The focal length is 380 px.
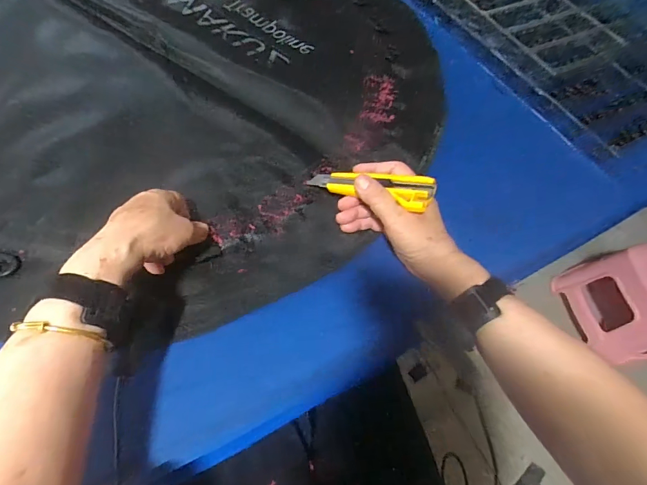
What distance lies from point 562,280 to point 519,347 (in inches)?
42.15

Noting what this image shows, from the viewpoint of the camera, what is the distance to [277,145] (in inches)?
20.10

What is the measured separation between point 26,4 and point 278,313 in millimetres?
654

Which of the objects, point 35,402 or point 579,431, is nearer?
point 35,402

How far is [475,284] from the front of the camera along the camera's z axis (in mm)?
357

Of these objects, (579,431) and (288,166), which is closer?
(579,431)

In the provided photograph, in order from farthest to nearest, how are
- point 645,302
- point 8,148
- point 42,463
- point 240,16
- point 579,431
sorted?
point 645,302
point 240,16
point 8,148
point 579,431
point 42,463

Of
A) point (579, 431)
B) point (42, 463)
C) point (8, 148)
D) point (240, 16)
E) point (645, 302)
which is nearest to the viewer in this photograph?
point (42, 463)

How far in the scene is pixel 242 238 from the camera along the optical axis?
1.412ft

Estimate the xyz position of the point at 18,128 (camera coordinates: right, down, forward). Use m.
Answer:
(-0.387, -0.144, 0.462)

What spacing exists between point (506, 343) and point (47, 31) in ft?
2.438

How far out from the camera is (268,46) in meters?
0.605

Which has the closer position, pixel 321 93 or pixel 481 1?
pixel 321 93

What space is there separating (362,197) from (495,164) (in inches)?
15.65

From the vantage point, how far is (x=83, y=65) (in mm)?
536

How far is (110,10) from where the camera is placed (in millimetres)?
612

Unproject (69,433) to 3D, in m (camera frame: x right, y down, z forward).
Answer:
(-0.163, 0.123, 0.236)

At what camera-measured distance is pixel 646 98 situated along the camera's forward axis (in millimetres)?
601

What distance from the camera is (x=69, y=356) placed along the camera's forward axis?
245 millimetres

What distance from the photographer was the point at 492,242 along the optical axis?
0.698 metres

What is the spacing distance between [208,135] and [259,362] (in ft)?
1.002

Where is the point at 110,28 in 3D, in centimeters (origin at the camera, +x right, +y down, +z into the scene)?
(-34.0, -34.1, 58.8)

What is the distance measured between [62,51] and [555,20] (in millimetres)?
775
